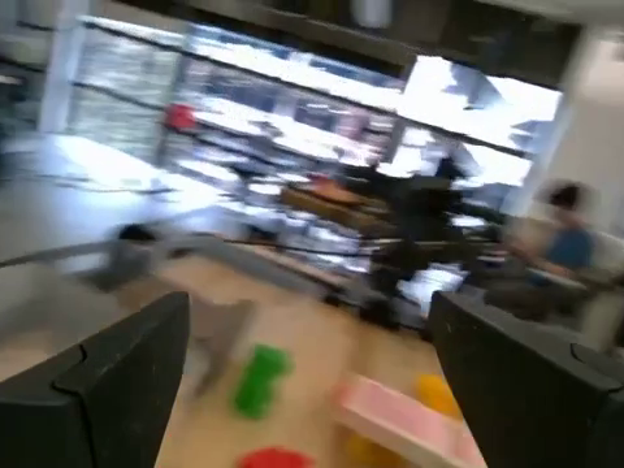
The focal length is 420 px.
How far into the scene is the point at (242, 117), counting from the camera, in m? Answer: 4.225m
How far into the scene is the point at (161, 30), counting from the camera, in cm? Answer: 431.8cm
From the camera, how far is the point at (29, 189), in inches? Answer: 129.1in
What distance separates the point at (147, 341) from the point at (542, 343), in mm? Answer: 72mm
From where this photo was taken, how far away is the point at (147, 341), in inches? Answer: 3.0in
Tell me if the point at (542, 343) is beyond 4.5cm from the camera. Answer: yes
